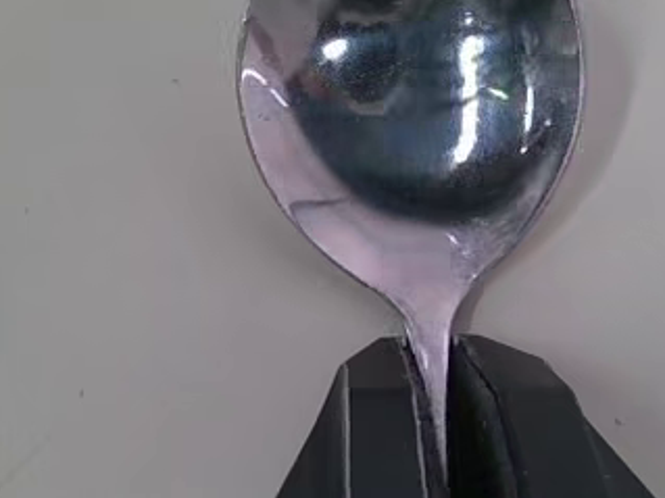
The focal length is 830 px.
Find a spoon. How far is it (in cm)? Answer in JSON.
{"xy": [411, 82], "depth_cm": 10.1}
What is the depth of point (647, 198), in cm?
10.6
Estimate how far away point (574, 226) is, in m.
0.107
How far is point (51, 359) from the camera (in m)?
0.114
